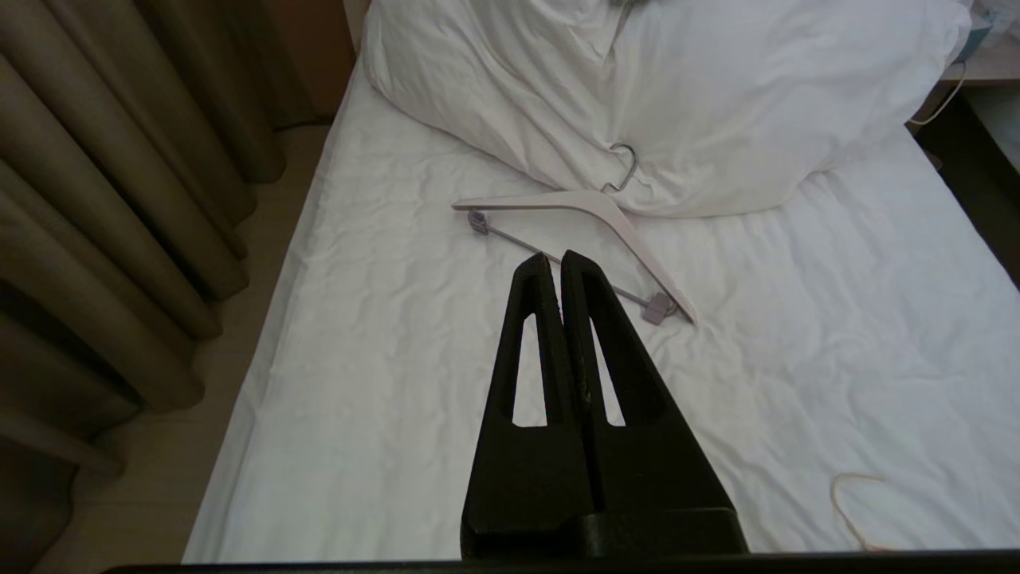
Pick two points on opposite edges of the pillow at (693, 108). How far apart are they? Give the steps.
Physical size ≈ 95.7 cm
Opposite edges: (400, 108), (916, 108)
Size in pixels = 916 - 400 = 516 px
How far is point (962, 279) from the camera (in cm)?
80.3
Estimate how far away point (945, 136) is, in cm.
151.9
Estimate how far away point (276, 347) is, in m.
0.77
